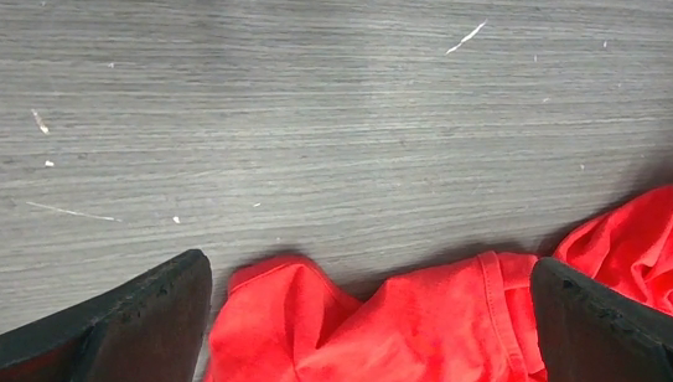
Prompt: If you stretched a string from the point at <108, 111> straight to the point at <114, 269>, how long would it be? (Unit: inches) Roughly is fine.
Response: 3 inches

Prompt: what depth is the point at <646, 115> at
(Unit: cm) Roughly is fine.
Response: 30 centimeters

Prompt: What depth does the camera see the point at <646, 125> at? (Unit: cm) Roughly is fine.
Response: 31 centimeters

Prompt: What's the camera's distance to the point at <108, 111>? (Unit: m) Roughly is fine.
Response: 0.22 meters

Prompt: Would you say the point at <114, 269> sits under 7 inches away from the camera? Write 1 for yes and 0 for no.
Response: 0

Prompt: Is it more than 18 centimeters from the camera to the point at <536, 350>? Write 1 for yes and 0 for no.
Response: 1

